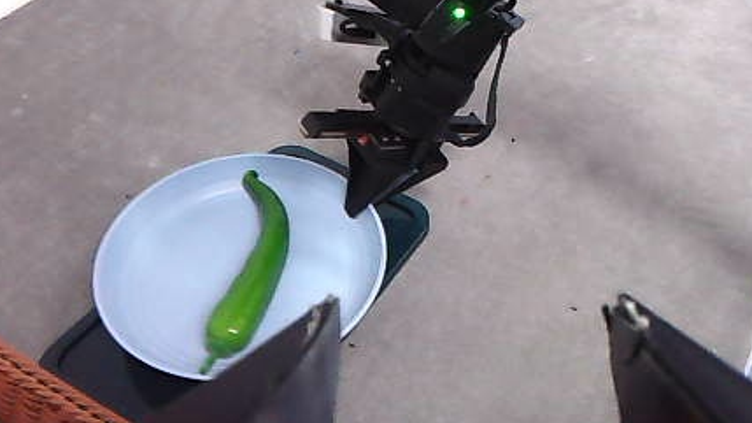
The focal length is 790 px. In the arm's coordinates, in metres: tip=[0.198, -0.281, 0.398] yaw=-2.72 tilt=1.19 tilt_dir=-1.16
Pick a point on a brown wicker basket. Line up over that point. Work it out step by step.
Brown wicker basket: pixel (46, 416)
Spot straight below the gripper: below the picture
Error right in the picture ≈ -0.246 m
Error up in the picture ≈ 0.167 m
Picture right, in the arm's axes = (cos(yaw), sin(yaw)) = (cos(-2.72), sin(-2.72)) = (-0.912, -0.409)
Picture up, in the arm's axes = (-sin(yaw), cos(yaw)) = (0.409, -0.912)
Move = error right * picture right + error up * picture up = -0.246 * (-0.912, -0.409) + 0.167 * (0.409, -0.912) = (0.293, -0.052) m
New position = tip + move = (0.198, -0.281) + (0.293, -0.052) = (0.491, -0.333) m
Length of the move = sqrt(0.293^2 + (-0.052)^2) = 0.298 m
Lined up before the move (within 0.02 m)? 0.298 >= 0.02, so no
